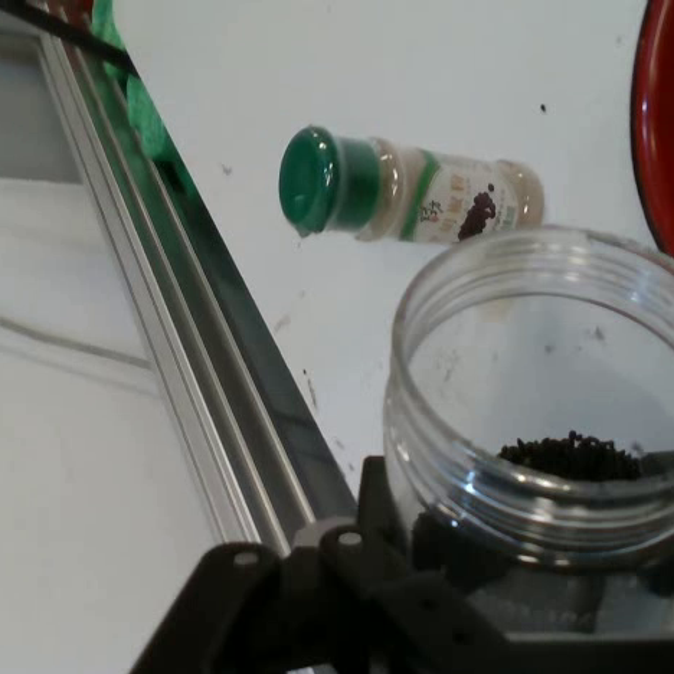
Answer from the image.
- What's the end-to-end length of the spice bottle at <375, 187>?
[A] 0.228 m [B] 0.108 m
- B
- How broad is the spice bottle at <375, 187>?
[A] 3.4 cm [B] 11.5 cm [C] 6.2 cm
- A
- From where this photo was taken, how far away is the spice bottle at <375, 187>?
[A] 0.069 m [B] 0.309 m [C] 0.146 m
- B
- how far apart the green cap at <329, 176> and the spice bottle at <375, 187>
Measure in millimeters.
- 19 mm
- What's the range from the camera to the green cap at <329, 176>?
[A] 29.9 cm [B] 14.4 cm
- A
